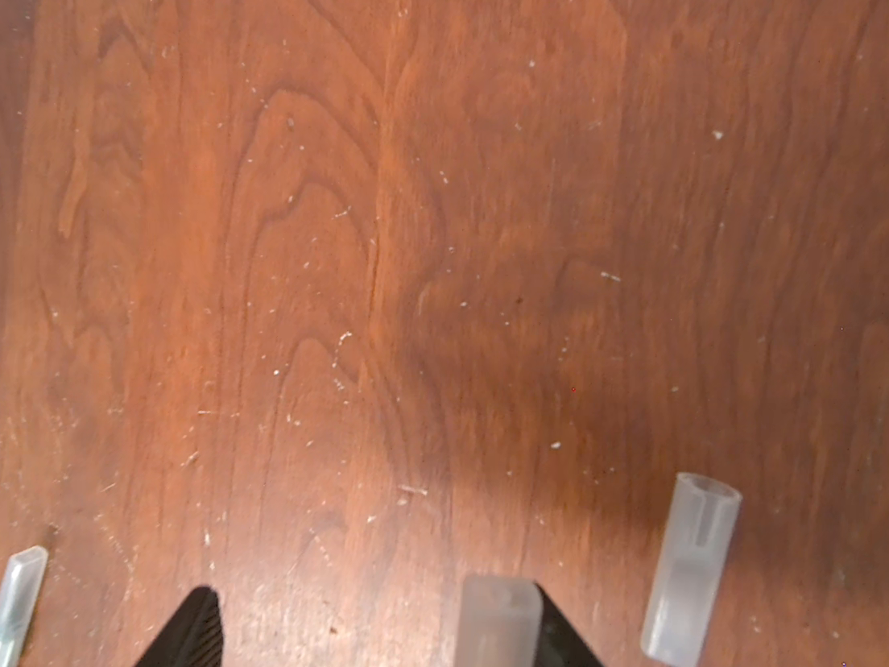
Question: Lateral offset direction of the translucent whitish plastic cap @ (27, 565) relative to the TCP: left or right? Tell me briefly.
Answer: Confirmed: left.

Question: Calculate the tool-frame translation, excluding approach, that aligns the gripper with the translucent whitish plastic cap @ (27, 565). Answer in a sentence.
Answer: It's 11.7 cm to the left and 6.7 cm down.

